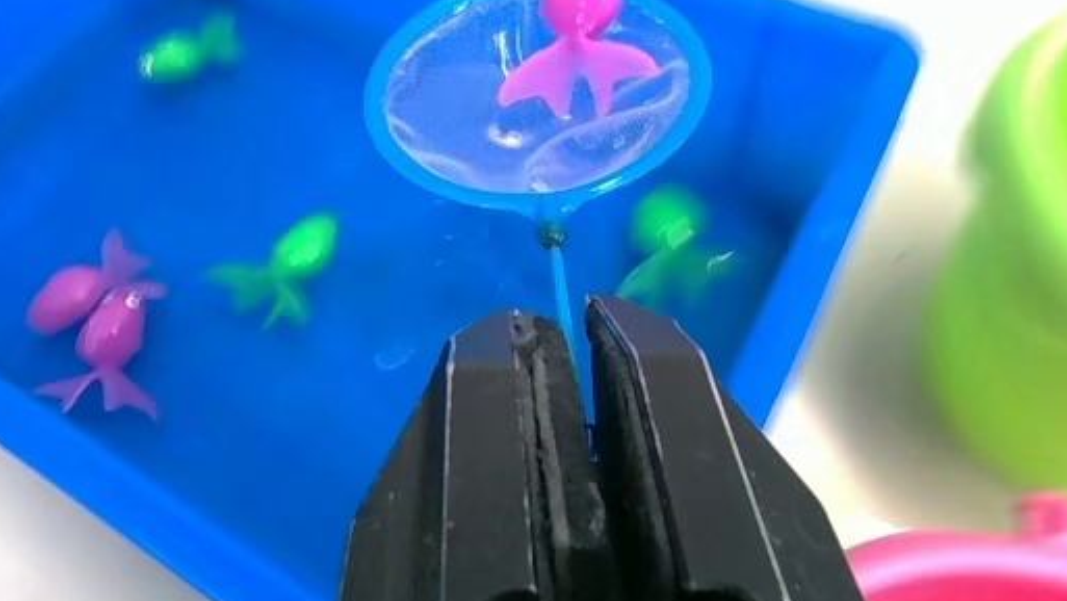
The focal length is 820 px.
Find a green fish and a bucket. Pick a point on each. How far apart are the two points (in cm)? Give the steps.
Green fish: pixel (302, 252), depth ≈ 24.0 cm
Bucket: pixel (1055, 325), depth ≈ 15.2 cm
Offset in the image plane ≈ 16.6 cm
Depth offset = 24.0 − 15.2 = 8.8 cm
Total distance = √(offset in the image plane² + depth offset²) = √(16.6² + 8.8²) = 18.8 cm
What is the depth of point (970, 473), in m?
0.210
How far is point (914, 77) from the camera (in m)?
0.195
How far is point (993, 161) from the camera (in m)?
0.164
